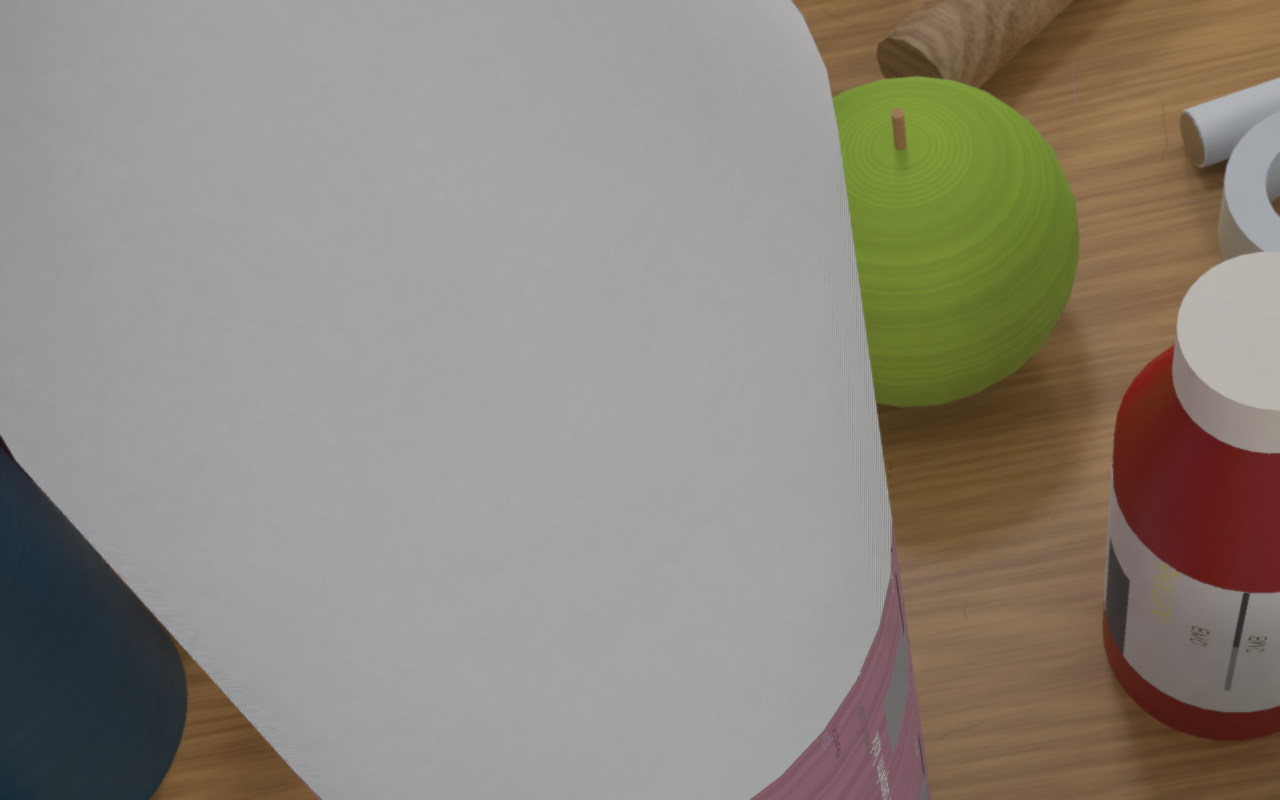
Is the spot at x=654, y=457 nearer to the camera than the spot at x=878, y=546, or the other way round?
The spot at x=654, y=457.
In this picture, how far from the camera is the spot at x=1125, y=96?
Around 47cm.
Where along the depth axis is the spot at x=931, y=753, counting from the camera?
Around 39cm.
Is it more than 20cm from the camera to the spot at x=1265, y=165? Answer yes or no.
Yes.
